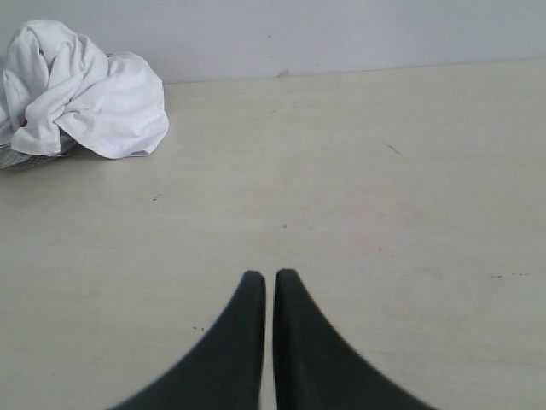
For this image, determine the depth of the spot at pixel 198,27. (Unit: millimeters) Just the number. 678
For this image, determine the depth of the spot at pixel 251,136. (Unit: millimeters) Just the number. 552
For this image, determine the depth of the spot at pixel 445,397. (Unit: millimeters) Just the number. 251
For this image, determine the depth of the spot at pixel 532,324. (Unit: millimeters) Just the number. 278
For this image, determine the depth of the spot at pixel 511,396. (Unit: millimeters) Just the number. 245
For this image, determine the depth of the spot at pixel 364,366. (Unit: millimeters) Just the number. 72
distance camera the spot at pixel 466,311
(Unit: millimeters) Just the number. 294
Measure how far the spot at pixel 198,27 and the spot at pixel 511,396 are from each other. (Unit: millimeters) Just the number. 628
